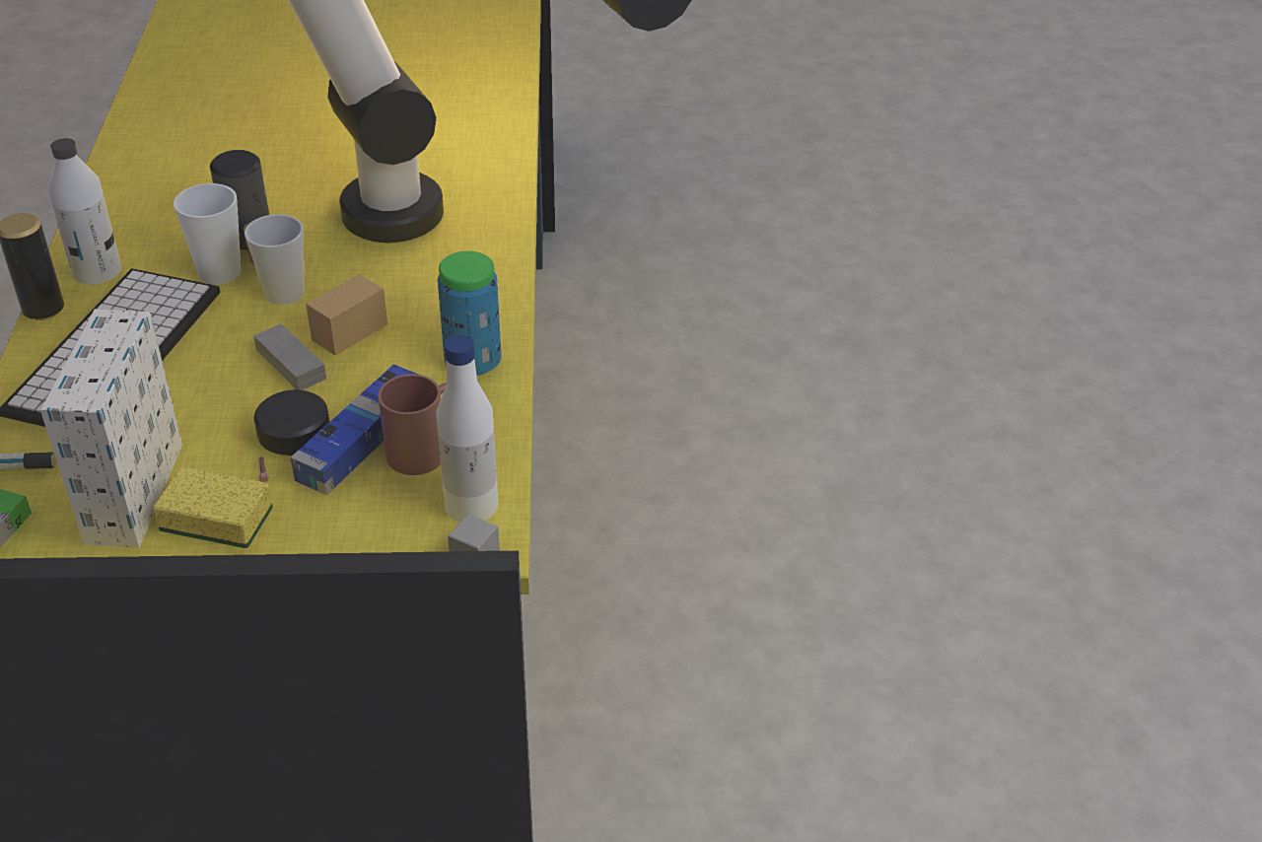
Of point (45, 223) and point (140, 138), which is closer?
point (140, 138)

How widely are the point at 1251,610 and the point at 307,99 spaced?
6.062 ft

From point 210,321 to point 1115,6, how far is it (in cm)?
338.8

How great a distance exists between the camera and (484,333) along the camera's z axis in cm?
182.9

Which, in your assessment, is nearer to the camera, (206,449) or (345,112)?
(206,449)

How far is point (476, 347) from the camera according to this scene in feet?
6.03

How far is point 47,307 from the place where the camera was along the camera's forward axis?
6.336ft

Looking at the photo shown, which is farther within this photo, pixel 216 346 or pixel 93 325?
pixel 216 346

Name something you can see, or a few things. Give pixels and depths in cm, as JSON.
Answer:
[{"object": "bottle", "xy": [465, 437], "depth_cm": 159.6}]

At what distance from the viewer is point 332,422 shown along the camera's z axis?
5.732 feet

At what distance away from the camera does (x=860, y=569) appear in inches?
108.55

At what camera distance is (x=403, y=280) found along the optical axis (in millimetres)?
2020

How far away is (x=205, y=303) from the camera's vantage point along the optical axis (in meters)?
1.96

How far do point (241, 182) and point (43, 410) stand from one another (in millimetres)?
570

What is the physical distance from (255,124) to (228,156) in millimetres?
316

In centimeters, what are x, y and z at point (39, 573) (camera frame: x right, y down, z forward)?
(-42.3, 10.9, 108.4)

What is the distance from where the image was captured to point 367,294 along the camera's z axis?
189.8 cm

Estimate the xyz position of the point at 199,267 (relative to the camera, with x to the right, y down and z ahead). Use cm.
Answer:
(-56.7, -20.2, 199.2)
